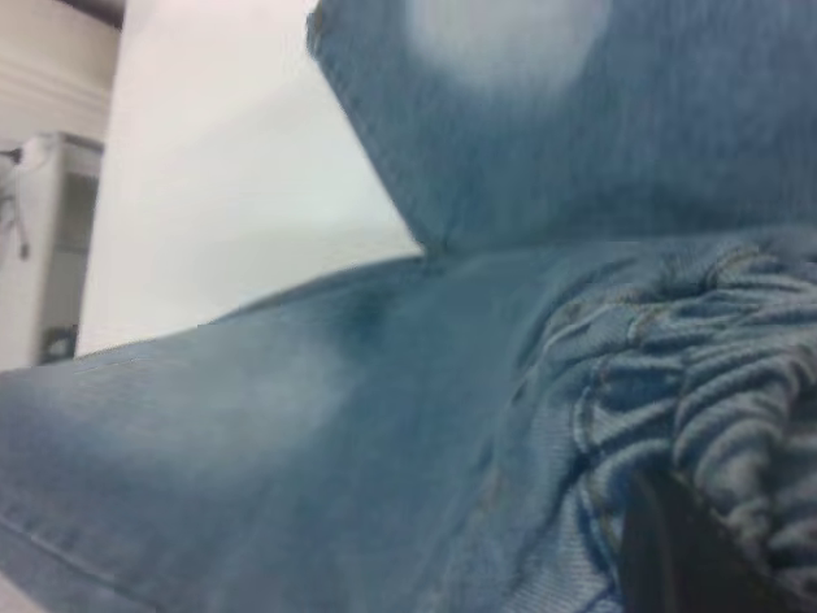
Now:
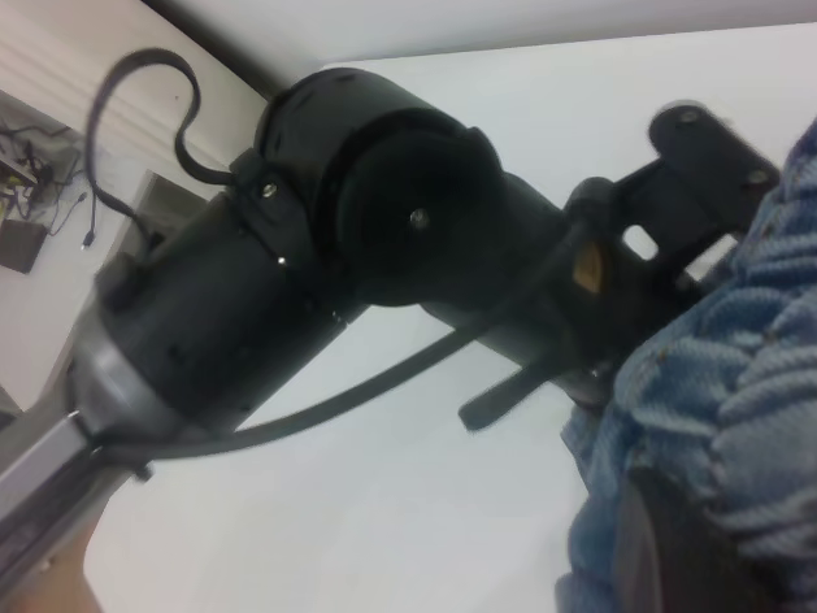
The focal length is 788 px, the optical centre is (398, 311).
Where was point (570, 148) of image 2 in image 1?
out of view
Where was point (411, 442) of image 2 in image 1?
[238, 177]
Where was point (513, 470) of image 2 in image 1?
[300, 140]
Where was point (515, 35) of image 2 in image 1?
out of view
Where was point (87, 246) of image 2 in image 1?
[24, 257]
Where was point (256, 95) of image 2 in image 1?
[88, 18]
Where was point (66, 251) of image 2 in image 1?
[10, 273]
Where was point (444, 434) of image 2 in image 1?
[256, 153]
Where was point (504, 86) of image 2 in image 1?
out of view
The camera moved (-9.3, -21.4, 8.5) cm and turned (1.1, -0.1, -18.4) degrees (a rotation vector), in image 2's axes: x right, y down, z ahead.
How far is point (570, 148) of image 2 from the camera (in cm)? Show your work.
Match in image 1: out of view, so can't triangulate
Depth ≈ 52.3 cm
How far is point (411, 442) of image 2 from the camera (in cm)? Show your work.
Match in image 1: (238, 177)
Lens distortion: small
Without the rotation = (238, 177) rotated by (-1.1, 0.1, 18.4) degrees = (288, 149)
Parallax in y = 149 − 442 = -293 px
Pixels from centre = 149 − 311 = -162 px
Depth = (focal length × move down − pixels from centre × move ahead) ÷ parallax = (788 × (-21.4) − (-162) × 8.5) ÷ (-293) = (-16863.2 − (-1377)) ÷ (-293) = -15486.2 ÷ (-293) = 52.9 cm
